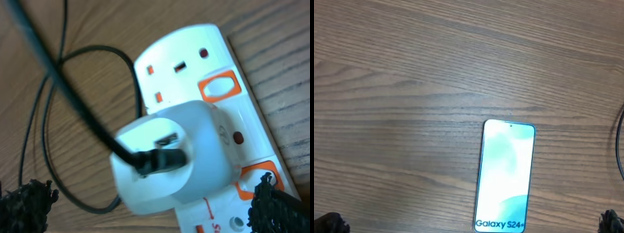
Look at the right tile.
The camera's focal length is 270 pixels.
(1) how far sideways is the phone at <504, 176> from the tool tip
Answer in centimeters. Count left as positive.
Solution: -4.0
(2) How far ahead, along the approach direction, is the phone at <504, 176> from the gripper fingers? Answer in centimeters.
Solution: 24.1
